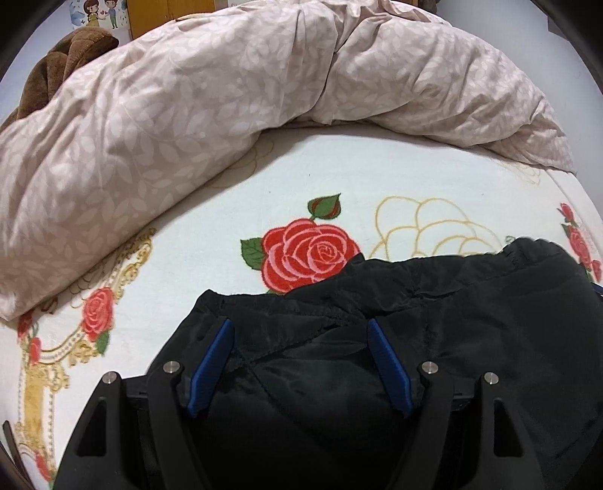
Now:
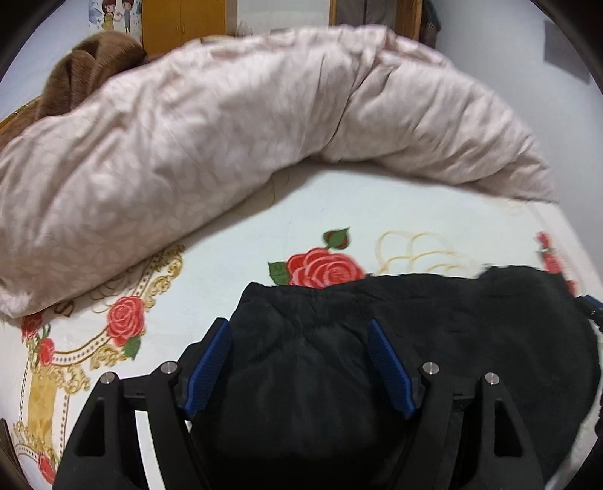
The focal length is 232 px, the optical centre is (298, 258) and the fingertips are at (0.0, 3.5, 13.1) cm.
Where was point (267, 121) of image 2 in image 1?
[234, 80]
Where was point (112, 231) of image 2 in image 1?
[74, 221]
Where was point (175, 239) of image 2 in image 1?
[146, 222]
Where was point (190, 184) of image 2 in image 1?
[148, 159]
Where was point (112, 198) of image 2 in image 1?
[69, 187]
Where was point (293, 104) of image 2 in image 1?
[265, 61]
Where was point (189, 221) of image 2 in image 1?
[155, 201]
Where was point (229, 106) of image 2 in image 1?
[186, 70]
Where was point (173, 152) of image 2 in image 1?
[127, 127]
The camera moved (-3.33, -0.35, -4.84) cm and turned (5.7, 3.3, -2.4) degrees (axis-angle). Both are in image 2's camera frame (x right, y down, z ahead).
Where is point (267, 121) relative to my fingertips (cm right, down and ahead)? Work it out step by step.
Same point in image 1: (234, 80)
Lens distortion: too large to triangulate
Estimated depth: about 24.7 cm
Right of the camera: about -3.7 cm
Down from the camera: about -16.9 cm
From the fingertips = (right, down, depth) - fingertips = (-3.7, -16.9, 24.7) - (0.0, 3.5, 13.1) = (-3.7, -20.4, 11.6) cm
Between the fingers? no
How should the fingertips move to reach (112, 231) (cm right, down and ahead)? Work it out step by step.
Same point in image 1: (74, 221)
Lens distortion: too large to triangulate
Estimated depth: about 18.7 cm
Right of the camera: about -19.7 cm
Down from the camera: about -2.9 cm
From the fingertips = (right, down, depth) - fingertips = (-19.7, -2.9, 18.7) - (0.0, 3.5, 13.1) = (-19.7, -6.4, 5.6) cm
Between the fingers? no
